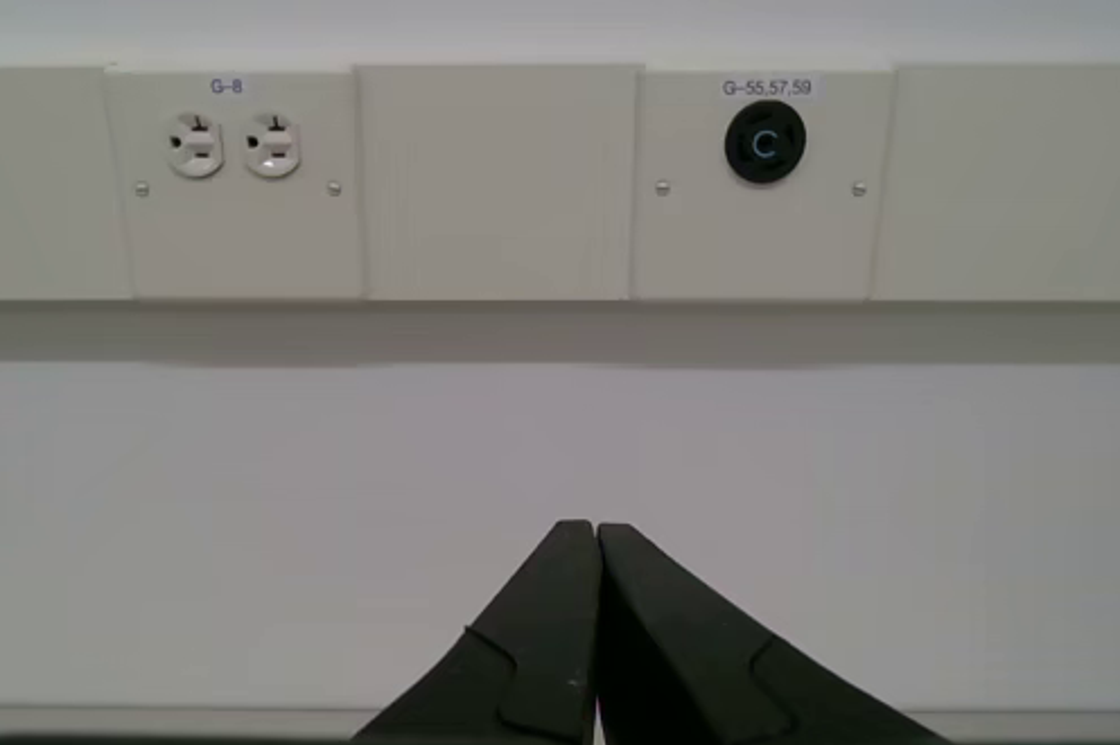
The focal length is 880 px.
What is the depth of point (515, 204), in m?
0.432
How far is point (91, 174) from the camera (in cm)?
42.1
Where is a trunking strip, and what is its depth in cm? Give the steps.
Location: (502, 181)
Edge pixels: (501, 66), (501, 299)
Size in the image = 299 - 66 = 233 px
Physical size ≈ 11.1 cm
Distance from the camera = focal length · physical size / size in the image = 880 · 11.1 / 233 = 41.9 cm
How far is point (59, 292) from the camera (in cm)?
44.1
